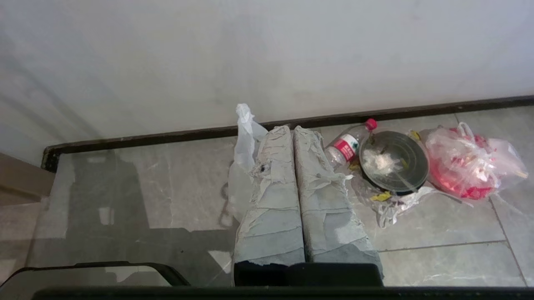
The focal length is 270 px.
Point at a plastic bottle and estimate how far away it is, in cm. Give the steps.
Location: (342, 149)
Opposite edges: (342, 131), (357, 148)
Size in the image = √((357 - 342)² + (148 - 131)²) = 23 px
Actual size ≈ 6.2 cm
Distance from the camera = focal length × actual size / size in the image = 270 × 6.2 / 23 = 72.8 cm
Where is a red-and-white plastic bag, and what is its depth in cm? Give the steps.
Location: (477, 166)
Opposite edges: (429, 177), (508, 142)
Size in the image = √((508 - 429)² + (177 - 142)²) = 86 px
Actual size ≈ 22.1 cm
Distance from the camera = focal length × actual size / size in the image = 270 × 22.1 / 86 = 69.4 cm
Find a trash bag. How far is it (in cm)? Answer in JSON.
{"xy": [251, 130], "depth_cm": 47.5}
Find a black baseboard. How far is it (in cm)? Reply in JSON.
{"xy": [414, 111], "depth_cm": 78.9}
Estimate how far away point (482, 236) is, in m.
0.663
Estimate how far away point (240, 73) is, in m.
0.582
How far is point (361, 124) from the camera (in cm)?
81.0
